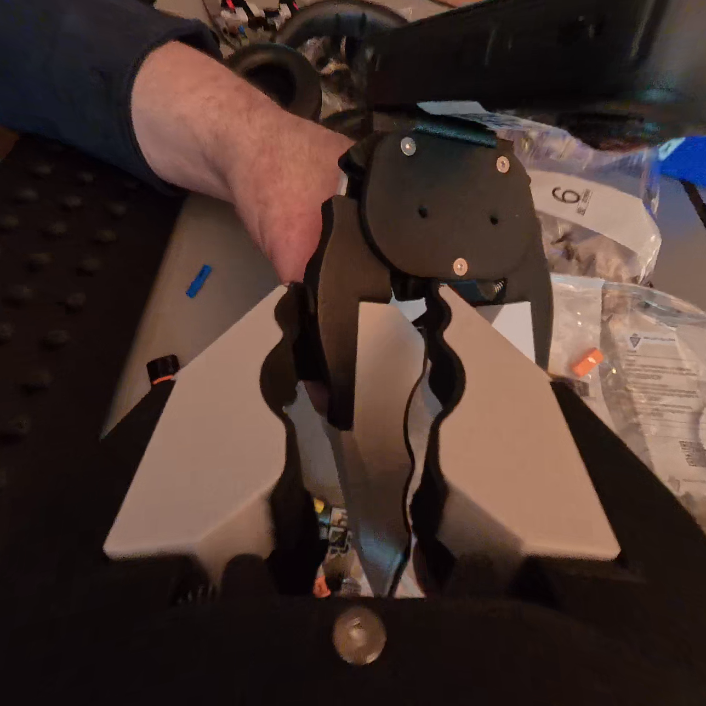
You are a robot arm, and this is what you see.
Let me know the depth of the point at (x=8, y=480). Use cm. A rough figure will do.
18 cm

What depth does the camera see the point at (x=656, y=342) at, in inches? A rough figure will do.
12 in

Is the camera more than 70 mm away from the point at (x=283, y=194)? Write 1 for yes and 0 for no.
1

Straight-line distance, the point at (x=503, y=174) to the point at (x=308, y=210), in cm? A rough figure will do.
8 cm

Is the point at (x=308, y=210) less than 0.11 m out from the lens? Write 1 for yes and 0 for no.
0

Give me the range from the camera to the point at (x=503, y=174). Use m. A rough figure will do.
0.15 m

